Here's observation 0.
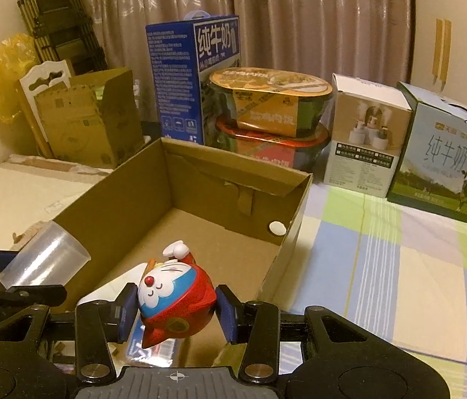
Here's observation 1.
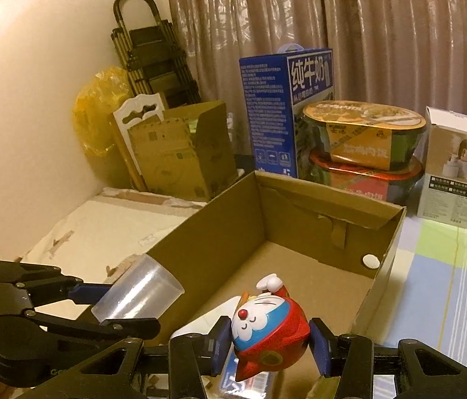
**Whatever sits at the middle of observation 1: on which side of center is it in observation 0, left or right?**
left

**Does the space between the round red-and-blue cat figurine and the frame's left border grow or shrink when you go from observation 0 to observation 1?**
grow

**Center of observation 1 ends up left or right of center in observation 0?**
left

